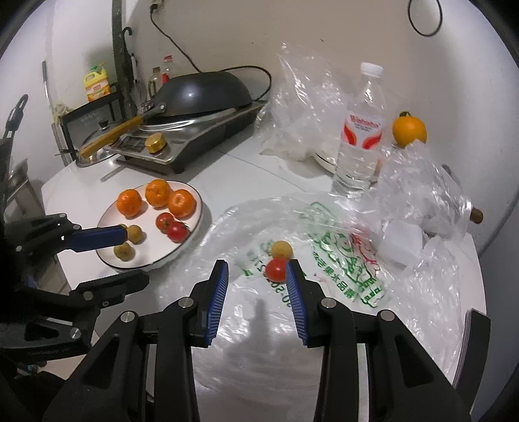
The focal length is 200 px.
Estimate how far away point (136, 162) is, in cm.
44.0
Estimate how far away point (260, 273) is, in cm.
22.4
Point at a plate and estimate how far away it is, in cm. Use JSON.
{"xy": [155, 251], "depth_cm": 23.7}
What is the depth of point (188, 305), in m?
0.074
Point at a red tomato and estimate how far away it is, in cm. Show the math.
Position in the image: (274, 271)
Edges: (274, 281), (277, 258)
Apparent size = √((277 - 274)² + (281 - 258)²) = 23 px
True size ≈ 2.5 cm
Depth = focal length × true size / apparent size = 200 × 2.5 / 23 = 21.7 cm
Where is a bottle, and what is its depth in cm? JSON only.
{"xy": [359, 155], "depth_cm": 24.1}
